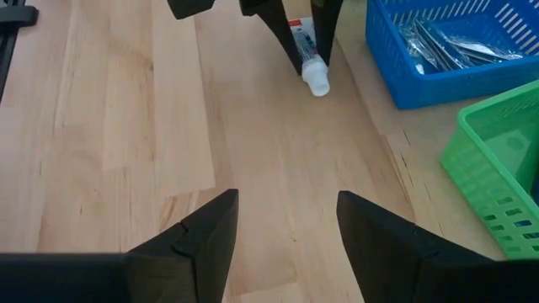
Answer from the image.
| fingertip approach offset of the blue tray @ (497, 21) | 189 mm. |
| lateral and vertical fingertip move to the blue tray @ (497, 21) | Right 207 mm, up 83 mm. |
| the green tray @ (489, 160) along-axis offset from the gripper tips | 46 mm. |
